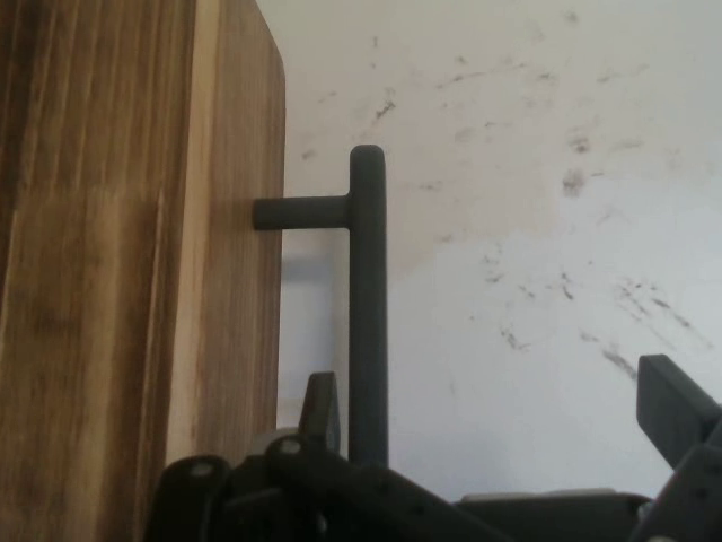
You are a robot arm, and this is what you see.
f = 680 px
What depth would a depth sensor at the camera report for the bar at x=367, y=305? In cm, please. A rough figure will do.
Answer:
It's about 27 centimetres away.
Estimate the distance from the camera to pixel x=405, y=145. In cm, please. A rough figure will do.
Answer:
It's roughly 36 centimetres from the lens.
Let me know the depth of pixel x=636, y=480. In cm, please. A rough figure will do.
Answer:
Pixel x=636, y=480 sits about 30 centimetres away.
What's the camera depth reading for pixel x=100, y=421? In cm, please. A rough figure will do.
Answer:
20 centimetres from the camera.
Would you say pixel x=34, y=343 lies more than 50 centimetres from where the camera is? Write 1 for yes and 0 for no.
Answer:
0
